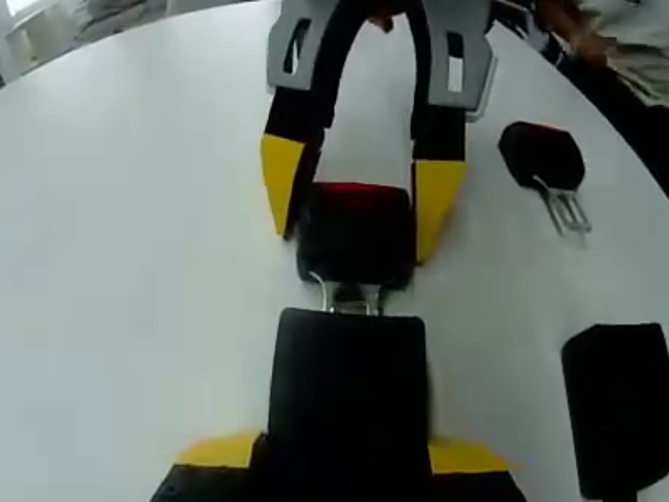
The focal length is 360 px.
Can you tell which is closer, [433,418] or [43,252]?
[433,418]

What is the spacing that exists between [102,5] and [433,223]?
255.5cm

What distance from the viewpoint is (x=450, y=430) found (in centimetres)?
12.1

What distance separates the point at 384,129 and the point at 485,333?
15.0cm

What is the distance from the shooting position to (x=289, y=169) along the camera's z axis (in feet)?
0.511

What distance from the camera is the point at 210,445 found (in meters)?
0.089

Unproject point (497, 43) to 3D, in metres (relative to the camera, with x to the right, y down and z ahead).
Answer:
(0.203, -0.263, 0.359)

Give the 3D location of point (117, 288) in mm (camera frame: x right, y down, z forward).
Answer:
(-111, 18, 158)

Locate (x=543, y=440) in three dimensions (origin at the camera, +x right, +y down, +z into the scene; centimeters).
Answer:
(8.7, 7.8, 11.5)

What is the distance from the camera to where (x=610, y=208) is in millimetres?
194

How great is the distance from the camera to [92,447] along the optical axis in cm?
11.1

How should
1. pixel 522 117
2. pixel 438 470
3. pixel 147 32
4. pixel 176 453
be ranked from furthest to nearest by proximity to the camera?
pixel 147 32 > pixel 522 117 > pixel 176 453 > pixel 438 470

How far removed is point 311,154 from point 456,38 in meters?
0.084

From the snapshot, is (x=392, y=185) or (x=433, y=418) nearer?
(x=433, y=418)

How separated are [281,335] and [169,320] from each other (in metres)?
0.069

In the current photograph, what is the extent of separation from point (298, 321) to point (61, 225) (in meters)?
0.187

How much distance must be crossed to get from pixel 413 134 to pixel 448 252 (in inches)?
2.39

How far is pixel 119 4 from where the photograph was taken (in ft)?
5.012

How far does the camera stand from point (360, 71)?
0.931 ft

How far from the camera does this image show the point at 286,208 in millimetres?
164

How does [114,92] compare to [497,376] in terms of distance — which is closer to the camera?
[497,376]

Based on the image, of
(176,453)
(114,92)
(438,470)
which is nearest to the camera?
(438,470)

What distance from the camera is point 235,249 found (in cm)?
17.2
